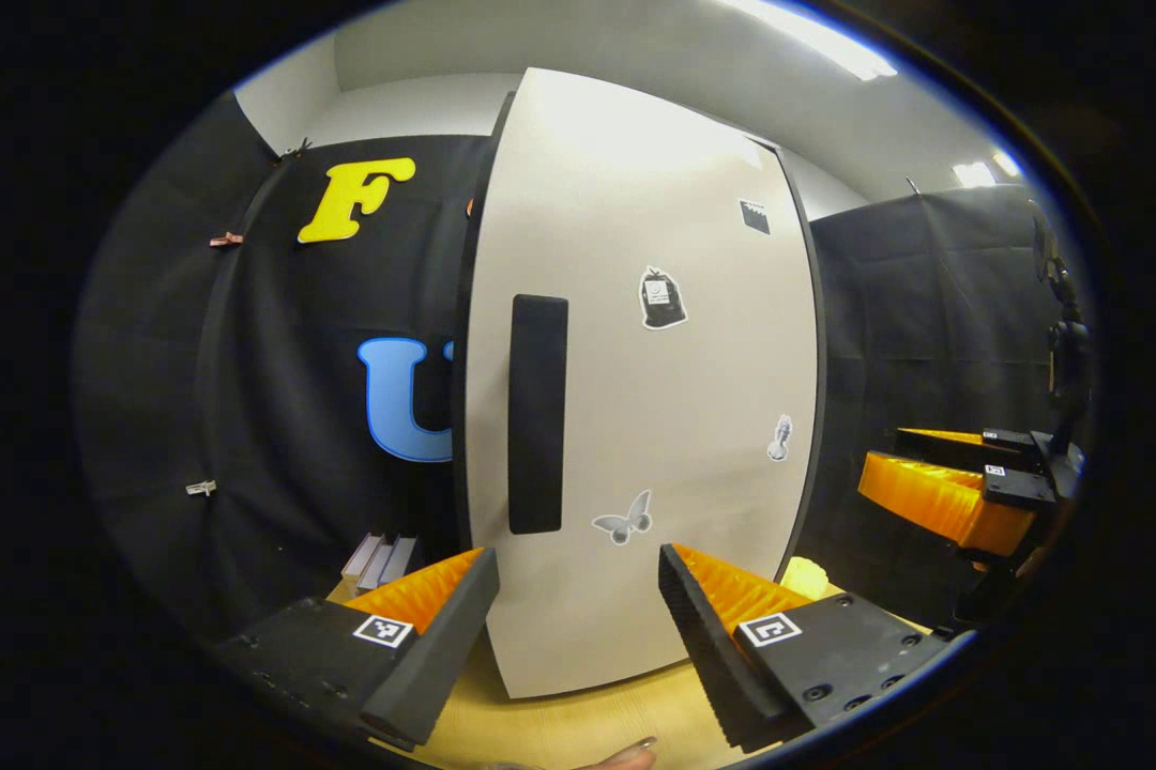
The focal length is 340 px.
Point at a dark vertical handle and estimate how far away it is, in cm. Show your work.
Pixel: (538, 311)
Endpoints: (508, 413), (563, 415)
Size in the image = sqrt((563 - 508)^2 + (415 - 413)^2) = 55 px
Physical size: about 4.1 cm
Distance = focal length * physical size / size in the image = 340 * 4.1 / 55 = 25.3 cm
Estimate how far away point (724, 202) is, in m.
0.283
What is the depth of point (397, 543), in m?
0.450
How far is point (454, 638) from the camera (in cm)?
7.9
